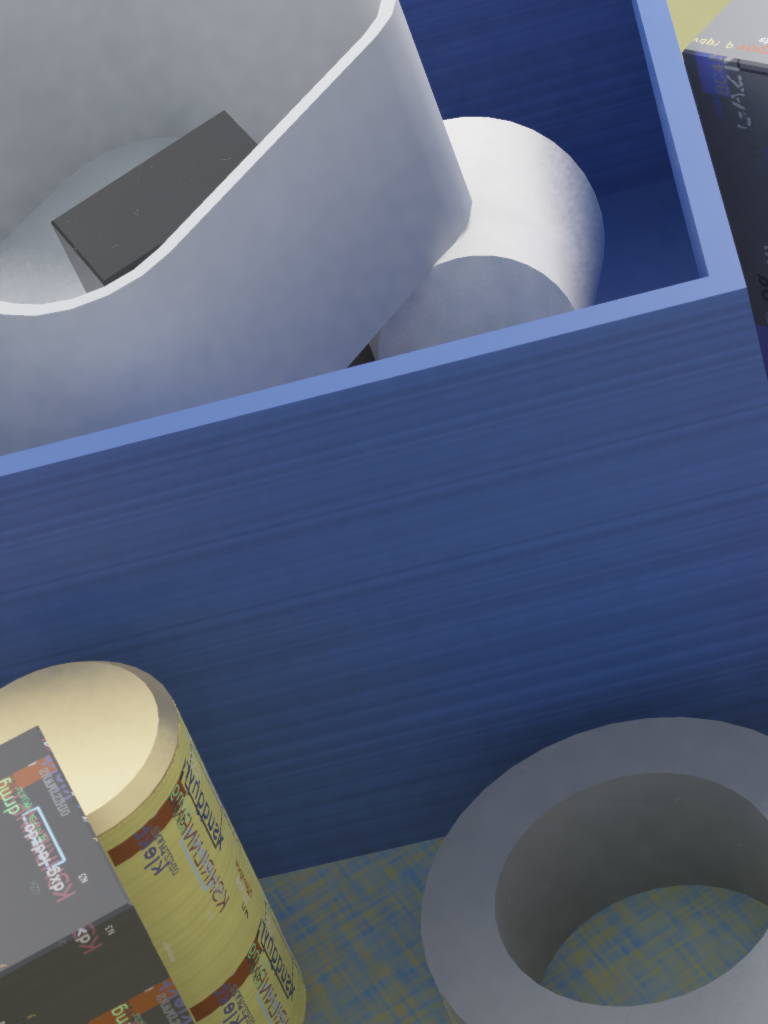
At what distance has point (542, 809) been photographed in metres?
0.699

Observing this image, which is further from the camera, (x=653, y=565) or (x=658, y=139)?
(x=658, y=139)

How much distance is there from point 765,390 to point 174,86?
27.9cm

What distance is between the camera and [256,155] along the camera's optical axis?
0.710 m

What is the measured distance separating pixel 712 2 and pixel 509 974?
5.884ft

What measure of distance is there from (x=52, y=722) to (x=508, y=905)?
0.430 feet

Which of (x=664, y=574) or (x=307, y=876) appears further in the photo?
(x=307, y=876)

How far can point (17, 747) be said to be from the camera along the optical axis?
591 millimetres

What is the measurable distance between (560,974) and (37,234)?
308 millimetres

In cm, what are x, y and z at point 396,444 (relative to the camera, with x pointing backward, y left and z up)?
(-66.8, -0.3, 1.7)

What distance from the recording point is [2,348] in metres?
0.704

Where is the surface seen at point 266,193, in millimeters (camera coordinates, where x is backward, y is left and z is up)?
(-713, 32, 87)

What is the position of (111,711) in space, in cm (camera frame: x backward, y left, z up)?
(-66.3, 6.9, -5.1)

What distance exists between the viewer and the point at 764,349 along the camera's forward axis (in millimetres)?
802

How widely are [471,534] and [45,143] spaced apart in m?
0.262

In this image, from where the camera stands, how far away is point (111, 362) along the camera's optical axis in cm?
69.4

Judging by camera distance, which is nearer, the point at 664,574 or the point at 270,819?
the point at 664,574

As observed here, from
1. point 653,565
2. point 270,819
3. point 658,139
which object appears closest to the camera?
point 653,565

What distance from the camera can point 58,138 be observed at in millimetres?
875

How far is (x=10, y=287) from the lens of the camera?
841 millimetres

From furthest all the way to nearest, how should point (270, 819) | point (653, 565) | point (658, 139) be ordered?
point (658, 139) > point (270, 819) > point (653, 565)

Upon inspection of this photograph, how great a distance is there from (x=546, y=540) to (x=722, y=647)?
0.066 metres

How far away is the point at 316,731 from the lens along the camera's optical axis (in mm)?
735
